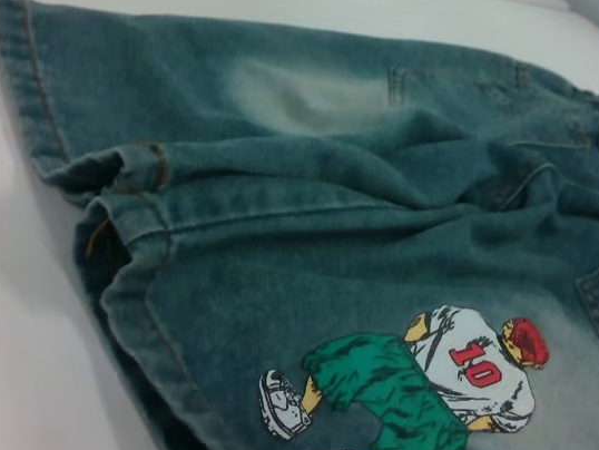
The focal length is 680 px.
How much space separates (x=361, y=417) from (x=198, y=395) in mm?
61

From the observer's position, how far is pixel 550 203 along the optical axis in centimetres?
36.6

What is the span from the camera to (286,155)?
0.280 m

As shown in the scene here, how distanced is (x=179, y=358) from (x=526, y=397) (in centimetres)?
15.6

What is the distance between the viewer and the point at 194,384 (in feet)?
0.722

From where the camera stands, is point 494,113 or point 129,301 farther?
point 494,113

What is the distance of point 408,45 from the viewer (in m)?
0.501

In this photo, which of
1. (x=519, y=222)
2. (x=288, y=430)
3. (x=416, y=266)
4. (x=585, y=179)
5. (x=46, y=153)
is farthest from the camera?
(x=585, y=179)

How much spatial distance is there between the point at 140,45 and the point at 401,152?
5.86 inches

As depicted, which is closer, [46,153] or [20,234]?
[20,234]

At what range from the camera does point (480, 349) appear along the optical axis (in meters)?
0.303

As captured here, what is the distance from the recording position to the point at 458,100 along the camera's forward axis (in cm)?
48.3

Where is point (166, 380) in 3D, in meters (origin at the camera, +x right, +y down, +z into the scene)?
(-0.043, 0.050, 0.217)

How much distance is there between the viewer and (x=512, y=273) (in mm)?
353

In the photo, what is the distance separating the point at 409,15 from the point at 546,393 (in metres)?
0.380

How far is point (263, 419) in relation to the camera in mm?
223

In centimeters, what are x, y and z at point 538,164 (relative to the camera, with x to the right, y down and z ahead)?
(12.9, -3.3, 37.6)

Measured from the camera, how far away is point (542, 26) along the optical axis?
0.761 m

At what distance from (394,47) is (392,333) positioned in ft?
0.899

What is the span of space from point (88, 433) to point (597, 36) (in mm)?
823

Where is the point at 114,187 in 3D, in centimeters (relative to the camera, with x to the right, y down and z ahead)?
(-6.3, -1.3, 22.8)

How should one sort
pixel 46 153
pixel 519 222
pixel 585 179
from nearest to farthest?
pixel 46 153
pixel 519 222
pixel 585 179

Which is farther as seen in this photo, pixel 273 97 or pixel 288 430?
pixel 273 97
